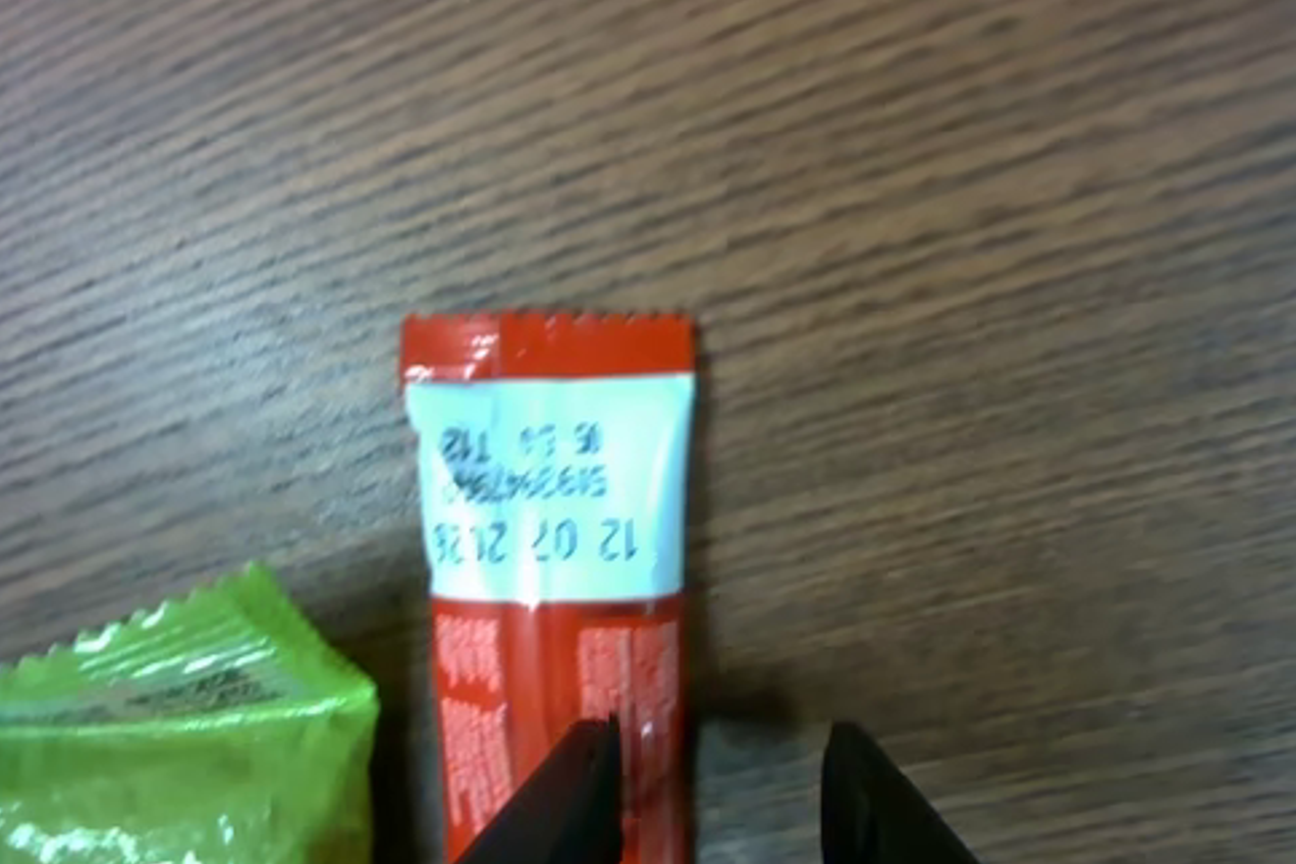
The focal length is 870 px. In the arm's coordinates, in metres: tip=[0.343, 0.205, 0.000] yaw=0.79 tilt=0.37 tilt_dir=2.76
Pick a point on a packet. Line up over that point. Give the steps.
Packet: at (122, 782)
Going straight down, the gripper lands at: (731, 717)
Gap right in the image ≈ -0.072 m
Gap up in the image ≈ -0.008 m
Image right, in the arm's axes = (cos(yaw), sin(yaw)) = (cos(0.79), sin(0.79)) = (0.704, 0.710)
Image up, in the arm's axes = (-sin(yaw), cos(yaw)) = (-0.710, 0.704)
Move = gap right · image right + gap up · image up = -0.072 · (0.704, 0.710) + (-0.008) · (-0.710, 0.704) = (-0.045, -0.057) m
Target = tip + move = (0.343, 0.205) + (-0.045, -0.057) = (0.298, 0.148) m
Length of the move = √((-0.045)² + (-0.057)²) = 0.073 m
Lined up to begin with (within 0.02 m)? 0.073 ≥ 0.02, so no
